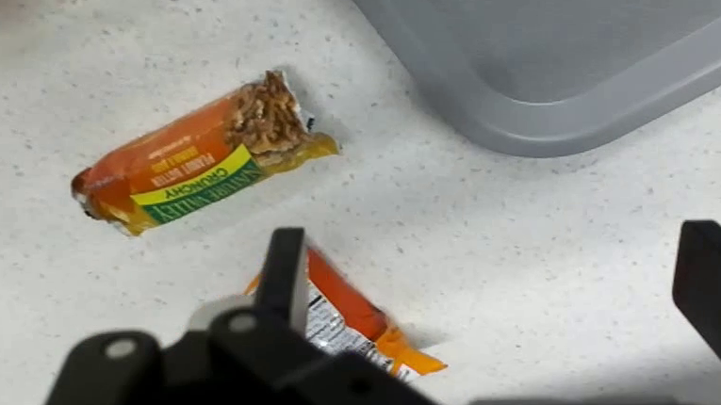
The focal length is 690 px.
1. Can you tell how far the spot at pixel (x=59, y=24) is from the camera? Answer in a sentence.
The distance from the camera to the spot at pixel (x=59, y=24) comes out to 0.301 m.
2. Which is the closer of the two, the spot at pixel (x=40, y=160) or the spot at pixel (x=304, y=6)? Answer in a sentence.
Out of the spot at pixel (x=40, y=160) and the spot at pixel (x=304, y=6), closest to the camera is the spot at pixel (x=304, y=6).
3. Quick one: depth of the spot at pixel (x=385, y=166)? Answer in a sentence.
The scene depth at the spot at pixel (x=385, y=166) is 0.344 m.
4. What's the camera's distance to the granola bar near (x=188, y=173)? Answer in a sentence.
The granola bar near (x=188, y=173) lies at roughly 0.316 m from the camera.
5. Looking at this photo, what's the depth of the spot at pixel (x=332, y=185)? Tell me briefly.
The depth of the spot at pixel (x=332, y=185) is 0.353 m.
6. Which of the spot at pixel (x=489, y=107) and the spot at pixel (x=341, y=202) is the camera farther from? Answer in a sentence.
Of the spot at pixel (x=489, y=107) and the spot at pixel (x=341, y=202), the more distant from the viewpoint is the spot at pixel (x=341, y=202).
7. Distance of the spot at pixel (x=385, y=166) relative to the granola bar near (x=188, y=173)? Answer in a sentence.
The straight-line distance between the granola bar near (x=188, y=173) and the spot at pixel (x=385, y=166) is 0.096 m.
8. How far is it from the spot at pixel (x=304, y=6) over to the spot at pixel (x=341, y=202)? Answer in a sentence.
The segment joining the spot at pixel (x=304, y=6) and the spot at pixel (x=341, y=202) has a length of 0.109 m.
